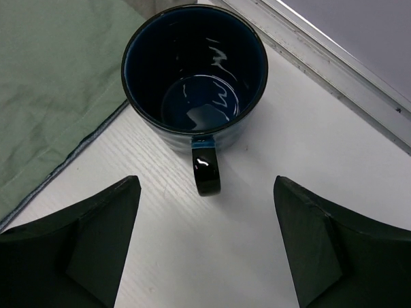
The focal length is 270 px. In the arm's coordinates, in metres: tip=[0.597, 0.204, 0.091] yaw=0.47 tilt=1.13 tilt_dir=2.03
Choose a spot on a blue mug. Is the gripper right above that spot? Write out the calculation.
Blue mug: pixel (194, 70)
Where the gripper would land: (205, 182)
Offset right in the picture ≈ -0.009 m
Offset up in the picture ≈ 0.103 m
Picture right, in the arm's axes = (cos(yaw), sin(yaw)) = (cos(0.47), sin(0.47)) = (0.892, 0.453)
Picture up, in the arm's axes = (-sin(yaw), cos(yaw)) = (-0.453, 0.892)
Move = offset right × picture right + offset up × picture up = -0.009 × (0.892, 0.453) + 0.103 × (-0.453, 0.892) = (-0.055, 0.088) m
Target = tip + move = (0.597, 0.204) + (-0.055, 0.088) = (0.542, 0.292) m
Length of the move = √((-0.055)² + 0.088²) = 0.104 m
Lined up (within 0.02 m)? 0.104 ≥ 0.02, so no
